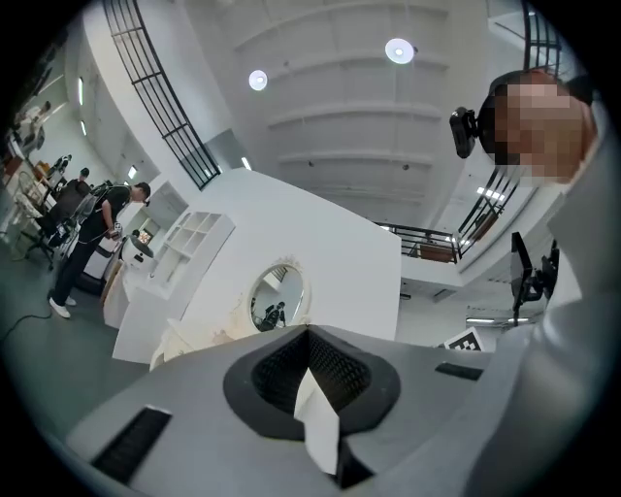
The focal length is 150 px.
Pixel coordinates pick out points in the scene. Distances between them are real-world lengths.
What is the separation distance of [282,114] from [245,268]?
4.82 meters

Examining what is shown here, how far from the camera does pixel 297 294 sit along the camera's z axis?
3.639 ft

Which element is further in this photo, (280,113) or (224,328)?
(280,113)

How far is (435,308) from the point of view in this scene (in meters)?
2.89

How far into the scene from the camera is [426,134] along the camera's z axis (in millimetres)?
2714

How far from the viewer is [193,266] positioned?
1.30m

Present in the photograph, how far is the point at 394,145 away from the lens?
3355 millimetres

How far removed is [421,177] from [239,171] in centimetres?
509.5

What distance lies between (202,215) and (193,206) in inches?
53.65

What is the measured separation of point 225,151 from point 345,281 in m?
5.16

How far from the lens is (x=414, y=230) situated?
10.090 ft

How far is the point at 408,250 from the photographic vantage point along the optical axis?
3.50 metres

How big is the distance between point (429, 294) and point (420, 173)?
3.52 meters

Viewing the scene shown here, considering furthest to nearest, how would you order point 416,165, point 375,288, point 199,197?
point 416,165, point 199,197, point 375,288

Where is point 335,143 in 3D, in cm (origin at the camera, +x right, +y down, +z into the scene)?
(76.2, -324.7, 390.1)

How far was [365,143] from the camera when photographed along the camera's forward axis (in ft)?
11.91

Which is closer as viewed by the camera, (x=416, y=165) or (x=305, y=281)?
(x=305, y=281)

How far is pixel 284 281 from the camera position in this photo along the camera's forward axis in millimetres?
1201

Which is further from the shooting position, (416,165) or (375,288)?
(416,165)

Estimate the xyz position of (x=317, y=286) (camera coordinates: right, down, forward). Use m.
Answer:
(0.056, 0.291, 1.099)

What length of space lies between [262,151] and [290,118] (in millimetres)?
1437

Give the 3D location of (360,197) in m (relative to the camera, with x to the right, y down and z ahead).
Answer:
(1.804, -1.853, 4.976)

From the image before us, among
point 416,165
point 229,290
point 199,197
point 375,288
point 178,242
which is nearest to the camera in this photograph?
point 375,288
